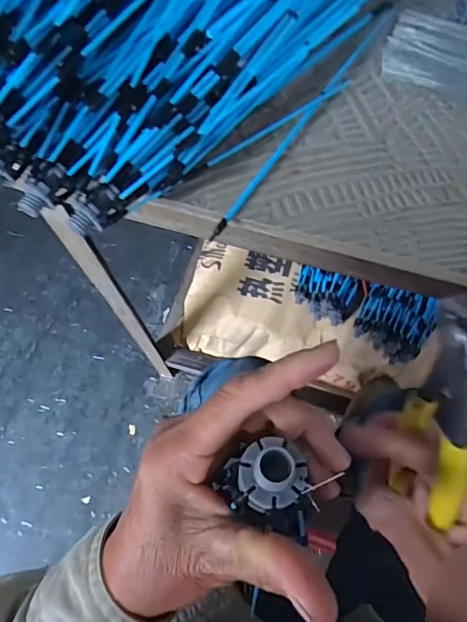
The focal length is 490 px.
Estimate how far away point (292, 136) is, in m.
0.360
